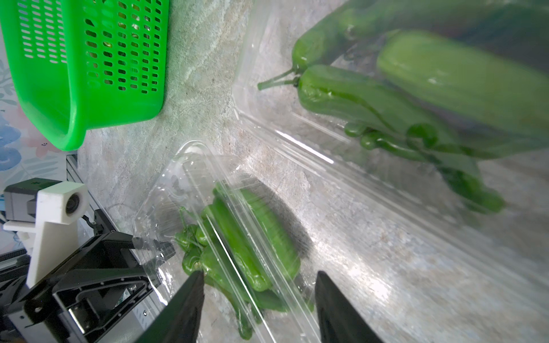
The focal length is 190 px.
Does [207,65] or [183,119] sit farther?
[183,119]

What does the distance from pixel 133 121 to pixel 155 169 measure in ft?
0.236

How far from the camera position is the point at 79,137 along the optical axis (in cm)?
17.0

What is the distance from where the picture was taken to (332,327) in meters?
0.073

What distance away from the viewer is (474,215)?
10.8 centimetres

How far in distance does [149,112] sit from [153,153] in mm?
64

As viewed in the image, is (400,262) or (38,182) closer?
(400,262)

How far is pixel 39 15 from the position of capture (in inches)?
10.69

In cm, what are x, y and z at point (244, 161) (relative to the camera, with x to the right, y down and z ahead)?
(-1.8, -0.9, 19.2)

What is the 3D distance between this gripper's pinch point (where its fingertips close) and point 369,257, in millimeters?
91

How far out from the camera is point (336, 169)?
145 mm

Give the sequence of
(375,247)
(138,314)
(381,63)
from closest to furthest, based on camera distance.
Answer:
1. (381,63)
2. (375,247)
3. (138,314)

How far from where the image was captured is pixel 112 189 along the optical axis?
1.226 ft

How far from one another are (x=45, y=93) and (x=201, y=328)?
39.2 cm

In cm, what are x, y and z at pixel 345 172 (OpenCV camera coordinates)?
(6.2, 0.1, 14.2)

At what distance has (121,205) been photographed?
0.361m

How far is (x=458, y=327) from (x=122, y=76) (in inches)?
12.62

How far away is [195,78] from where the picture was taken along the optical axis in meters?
0.212

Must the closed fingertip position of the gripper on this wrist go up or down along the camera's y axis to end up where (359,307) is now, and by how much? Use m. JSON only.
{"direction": "down", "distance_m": 0.048}

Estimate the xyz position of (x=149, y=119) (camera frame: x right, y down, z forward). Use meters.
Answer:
(-0.145, -0.062, 0.247)

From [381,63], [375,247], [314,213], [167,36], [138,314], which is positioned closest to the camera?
[381,63]

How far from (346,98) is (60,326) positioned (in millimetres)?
278

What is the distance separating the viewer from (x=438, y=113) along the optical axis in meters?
0.086

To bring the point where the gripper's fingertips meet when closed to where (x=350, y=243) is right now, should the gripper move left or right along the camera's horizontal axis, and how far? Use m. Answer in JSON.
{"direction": "right", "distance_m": 0.067}

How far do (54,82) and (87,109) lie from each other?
0.234 meters

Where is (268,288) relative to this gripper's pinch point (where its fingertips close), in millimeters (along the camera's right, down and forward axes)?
(4, 36, 58)

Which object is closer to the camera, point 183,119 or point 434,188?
point 434,188
